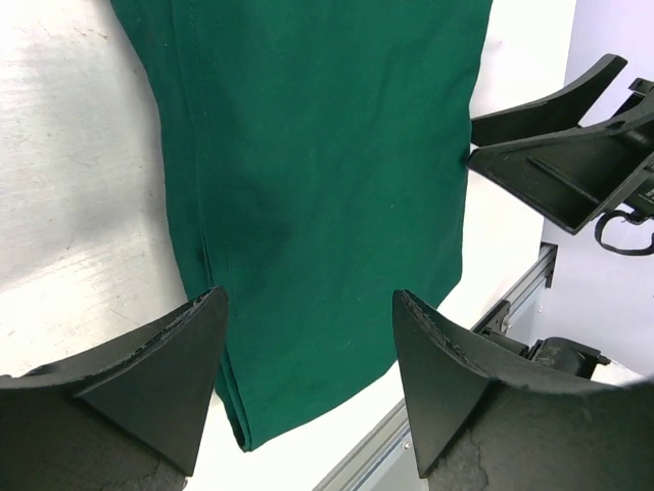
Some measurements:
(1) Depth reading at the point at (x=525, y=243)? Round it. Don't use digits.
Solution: twenty-five inches
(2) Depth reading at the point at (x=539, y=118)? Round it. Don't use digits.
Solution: thirteen inches
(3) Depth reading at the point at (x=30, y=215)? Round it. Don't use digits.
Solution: six inches
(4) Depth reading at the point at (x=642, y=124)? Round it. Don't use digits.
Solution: nine inches
